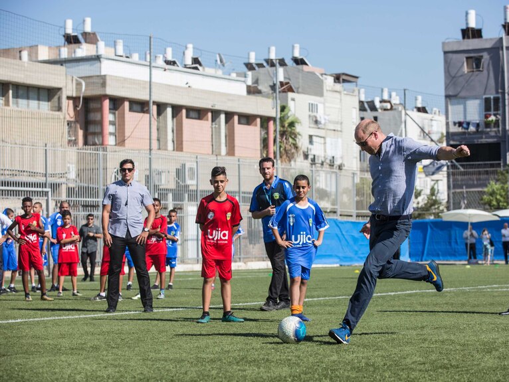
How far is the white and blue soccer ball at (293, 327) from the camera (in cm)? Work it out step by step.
Edge pixels: (277, 329), (306, 329)
True size ≈ 26.1 cm
Apparent size = 306 - 277 = 29 px
Focal length ≈ 900 px
Distance from the camera = focal length · true size / apparent size = 900 · 26.1 / 29 = 810.0 cm
